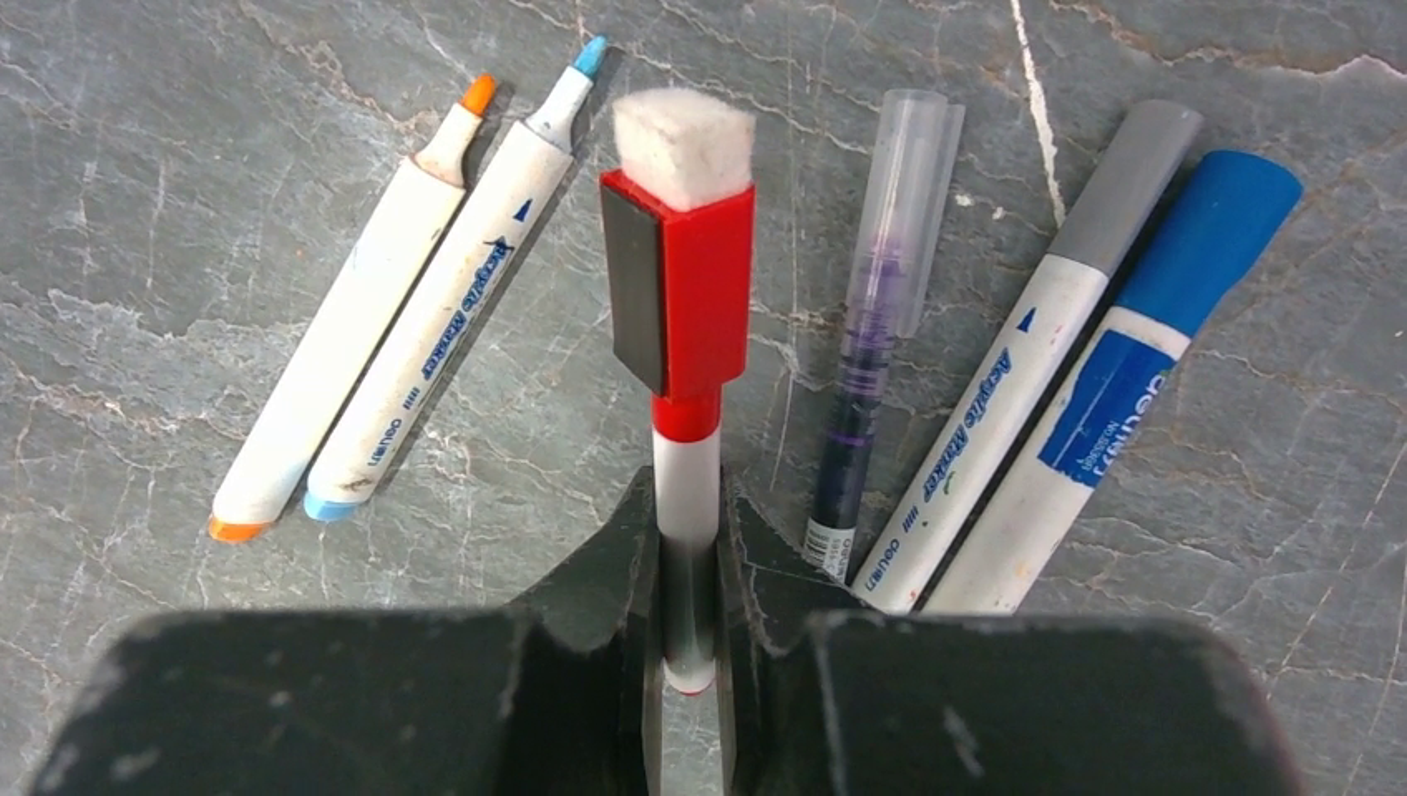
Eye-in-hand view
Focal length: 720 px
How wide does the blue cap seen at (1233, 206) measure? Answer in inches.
0.7 in

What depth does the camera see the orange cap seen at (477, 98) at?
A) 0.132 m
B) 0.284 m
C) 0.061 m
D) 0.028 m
A

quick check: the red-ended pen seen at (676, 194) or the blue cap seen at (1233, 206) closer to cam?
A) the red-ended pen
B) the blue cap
A

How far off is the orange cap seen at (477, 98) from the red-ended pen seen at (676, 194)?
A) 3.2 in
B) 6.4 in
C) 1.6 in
A

